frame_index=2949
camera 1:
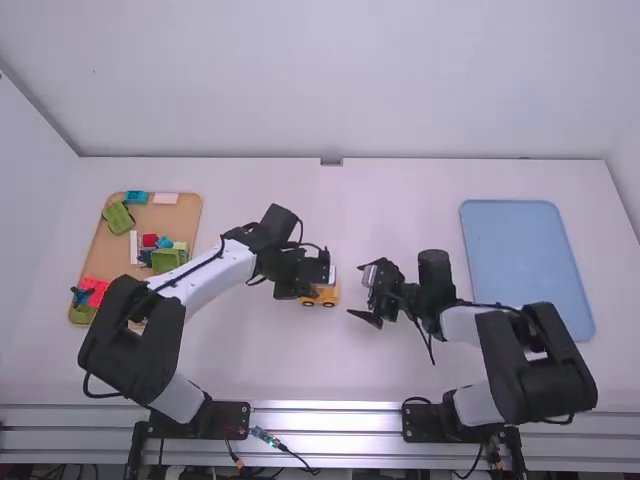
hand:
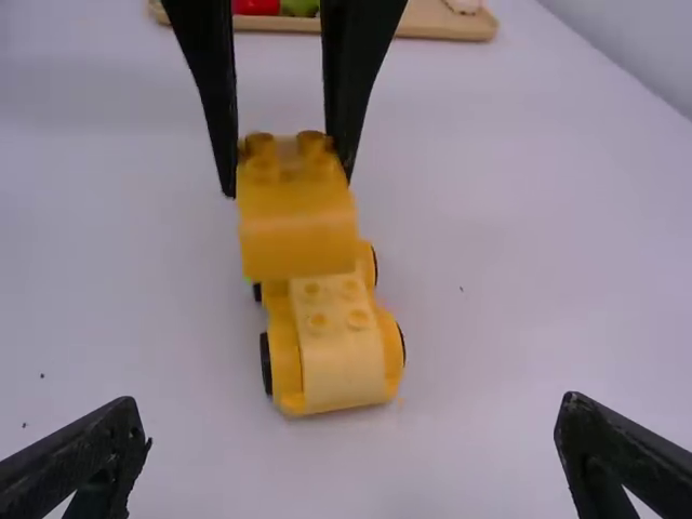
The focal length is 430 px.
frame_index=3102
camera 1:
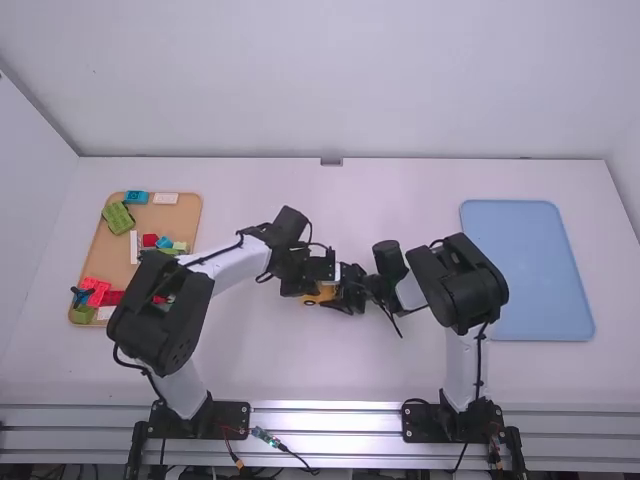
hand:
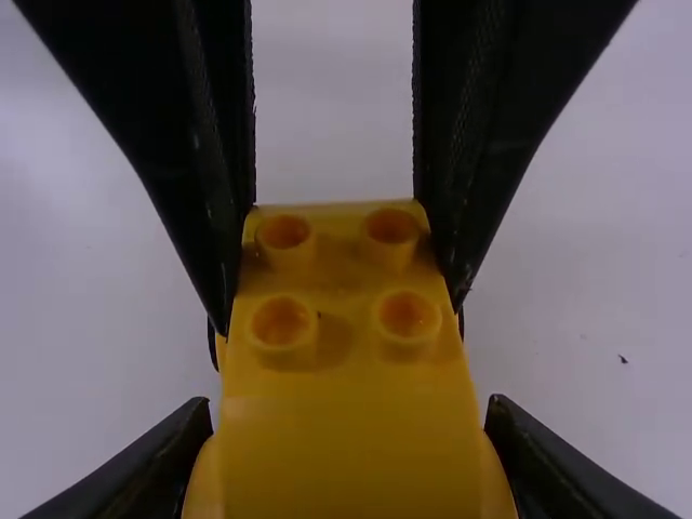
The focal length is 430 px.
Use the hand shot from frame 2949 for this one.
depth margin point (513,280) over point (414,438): 6.7cm.
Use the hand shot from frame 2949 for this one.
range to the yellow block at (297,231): 11.5cm.
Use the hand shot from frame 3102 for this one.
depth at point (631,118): 19.9cm.
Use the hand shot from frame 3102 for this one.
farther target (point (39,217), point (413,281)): Point (39,217).
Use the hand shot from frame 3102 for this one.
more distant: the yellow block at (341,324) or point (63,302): Point (63,302).
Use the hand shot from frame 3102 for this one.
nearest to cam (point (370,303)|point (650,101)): Point (370,303).
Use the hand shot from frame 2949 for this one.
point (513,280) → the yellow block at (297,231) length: 17.7cm.
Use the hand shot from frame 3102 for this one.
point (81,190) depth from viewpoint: 16.3cm.
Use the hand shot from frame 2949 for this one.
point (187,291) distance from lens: 21.5cm.
